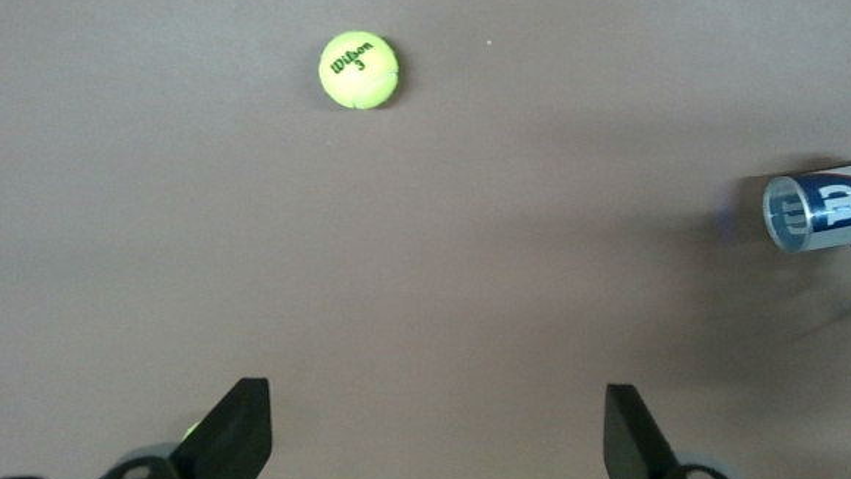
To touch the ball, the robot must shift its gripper 88 mm to the left, 144 mm up and 337 mm forward.
